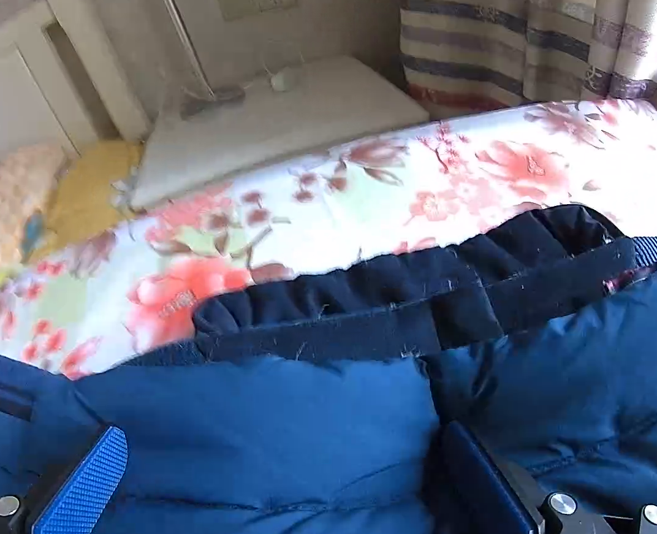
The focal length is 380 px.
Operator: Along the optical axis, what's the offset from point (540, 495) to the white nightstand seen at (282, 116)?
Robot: approx. 57.7 cm
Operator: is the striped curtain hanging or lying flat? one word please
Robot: hanging
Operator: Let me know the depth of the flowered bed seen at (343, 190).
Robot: approx. 22.9 cm
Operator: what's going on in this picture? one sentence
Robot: a dark blue padded garment lies on a flower-print bed in front of two blue-padded gripper fingers, with a pale table and a striped curtain behind.
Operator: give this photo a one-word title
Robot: bedroom
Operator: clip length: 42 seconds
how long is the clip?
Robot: 42 seconds
